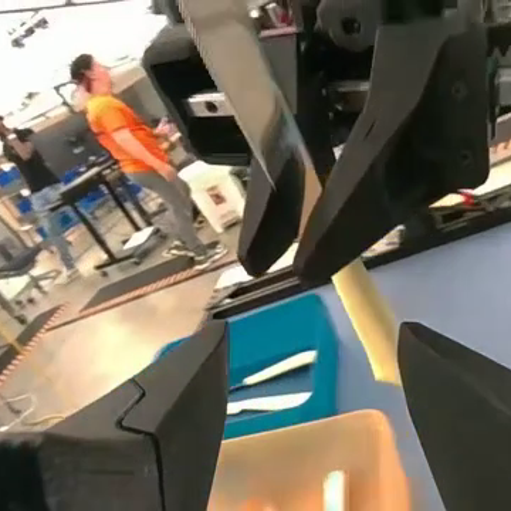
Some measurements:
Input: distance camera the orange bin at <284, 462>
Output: About 40.2 cm
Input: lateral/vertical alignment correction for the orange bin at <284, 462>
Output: 0.2 cm to the left, then 24.9 cm down
